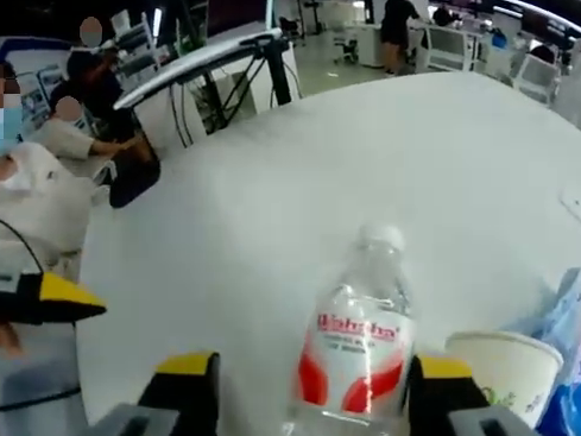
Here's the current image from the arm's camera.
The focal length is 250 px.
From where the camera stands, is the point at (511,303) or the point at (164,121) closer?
point at (511,303)
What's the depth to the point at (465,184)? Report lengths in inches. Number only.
8.6
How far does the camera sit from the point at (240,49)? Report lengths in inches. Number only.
11.7
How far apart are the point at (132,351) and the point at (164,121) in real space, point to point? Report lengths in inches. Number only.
62.4
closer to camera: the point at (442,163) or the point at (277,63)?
point at (442,163)
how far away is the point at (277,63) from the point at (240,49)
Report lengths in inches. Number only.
8.3
